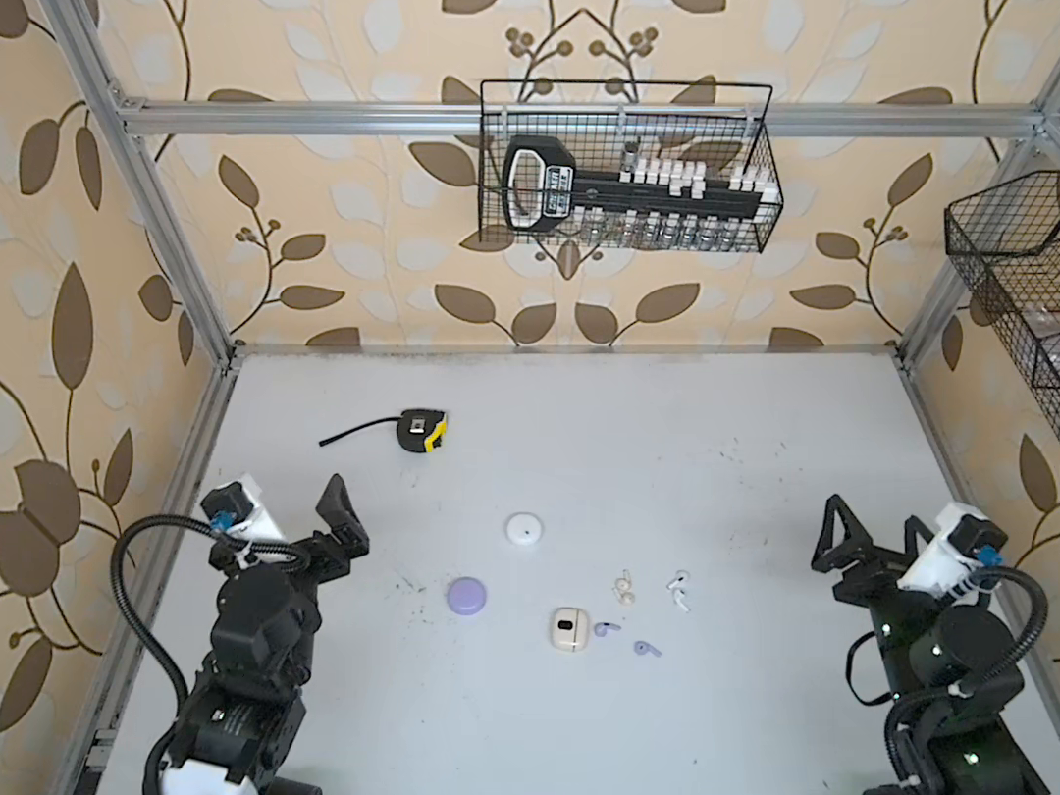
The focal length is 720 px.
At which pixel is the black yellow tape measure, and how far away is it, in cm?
(416, 430), 107.7 cm
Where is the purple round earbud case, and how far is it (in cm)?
(465, 596), 94.0 cm
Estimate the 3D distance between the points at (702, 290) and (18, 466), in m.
0.961
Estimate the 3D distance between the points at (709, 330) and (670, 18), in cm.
52.0
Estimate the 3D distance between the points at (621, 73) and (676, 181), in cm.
18.4
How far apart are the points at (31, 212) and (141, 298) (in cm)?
23.1
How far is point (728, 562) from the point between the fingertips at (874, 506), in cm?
26.4
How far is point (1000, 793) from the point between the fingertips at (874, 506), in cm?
27.6
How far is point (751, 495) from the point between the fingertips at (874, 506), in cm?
30.6
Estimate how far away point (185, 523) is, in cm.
61.0
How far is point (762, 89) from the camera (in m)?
0.888
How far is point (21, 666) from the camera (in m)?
0.787
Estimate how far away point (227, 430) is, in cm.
113.7
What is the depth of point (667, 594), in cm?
94.2
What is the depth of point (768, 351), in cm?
124.1
